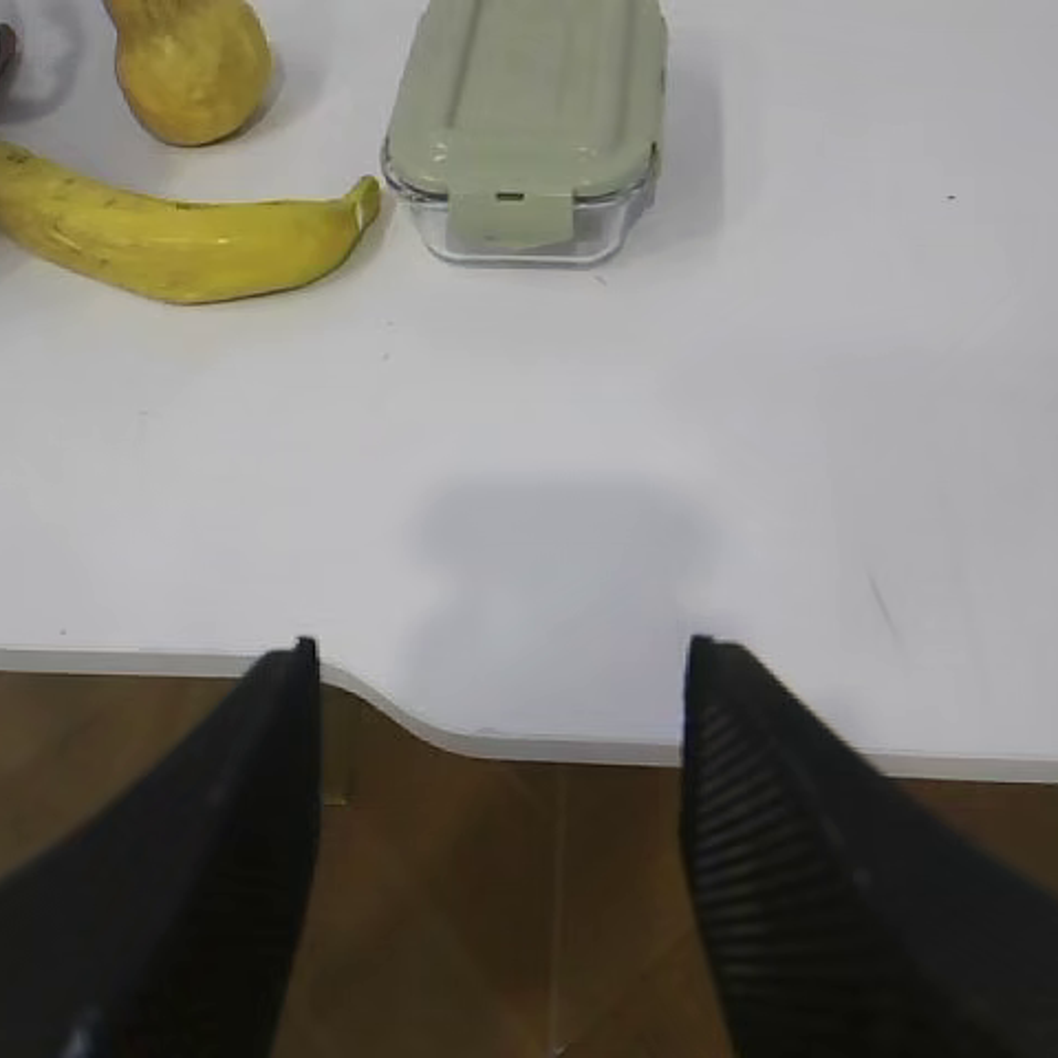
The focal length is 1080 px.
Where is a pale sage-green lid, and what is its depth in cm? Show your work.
Location: (527, 111)
Edges: (391, 123), (660, 123)
Size in pixels = 660 - 391 = 269 px
Real size ≈ 10.1 cm
Depth = focal length × real size / size in pixels = 1080 × 10.1 / 269 = 40.6 cm
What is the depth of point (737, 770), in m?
0.10
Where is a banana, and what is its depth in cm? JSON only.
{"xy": [159, 247], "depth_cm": 41.9}
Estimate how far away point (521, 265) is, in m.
0.45
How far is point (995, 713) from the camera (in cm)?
32.7
